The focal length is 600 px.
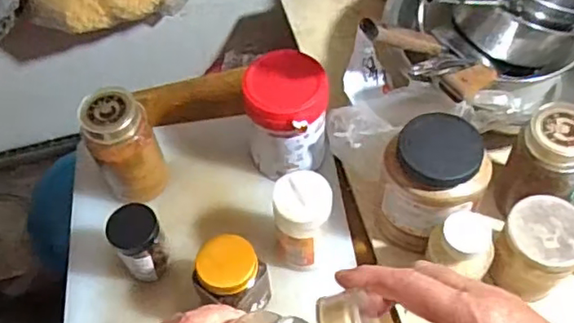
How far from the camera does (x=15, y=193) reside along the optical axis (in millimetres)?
1283

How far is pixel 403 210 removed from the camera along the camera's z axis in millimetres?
675

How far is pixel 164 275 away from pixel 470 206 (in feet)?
1.184

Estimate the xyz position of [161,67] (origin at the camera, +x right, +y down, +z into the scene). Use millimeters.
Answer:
(-238, -179, 1142)

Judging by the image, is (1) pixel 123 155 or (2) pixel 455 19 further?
(2) pixel 455 19

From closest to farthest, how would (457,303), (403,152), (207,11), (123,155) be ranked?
(457,303)
(403,152)
(123,155)
(207,11)

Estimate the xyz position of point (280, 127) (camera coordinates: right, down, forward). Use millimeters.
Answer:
(-7, -39, 691)

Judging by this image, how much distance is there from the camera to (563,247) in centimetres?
62.2

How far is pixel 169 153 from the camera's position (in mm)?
810

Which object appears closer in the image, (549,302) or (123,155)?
(123,155)

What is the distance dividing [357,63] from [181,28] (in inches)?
18.85

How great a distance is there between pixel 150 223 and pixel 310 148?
21.4 cm

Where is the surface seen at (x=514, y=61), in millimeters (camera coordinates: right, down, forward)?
(292, -128, 785)

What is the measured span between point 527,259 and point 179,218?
1.332ft

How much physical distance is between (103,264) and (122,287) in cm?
4.1

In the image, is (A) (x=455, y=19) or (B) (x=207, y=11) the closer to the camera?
(A) (x=455, y=19)

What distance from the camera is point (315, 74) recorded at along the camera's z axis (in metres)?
0.704

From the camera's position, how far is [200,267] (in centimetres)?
61.8

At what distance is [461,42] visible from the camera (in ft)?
2.590

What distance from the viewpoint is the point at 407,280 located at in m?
0.337

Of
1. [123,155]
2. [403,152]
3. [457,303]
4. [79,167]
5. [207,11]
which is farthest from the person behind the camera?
[207,11]

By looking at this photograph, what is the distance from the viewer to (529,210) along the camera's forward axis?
0.648 m

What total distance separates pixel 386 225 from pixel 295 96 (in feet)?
0.626
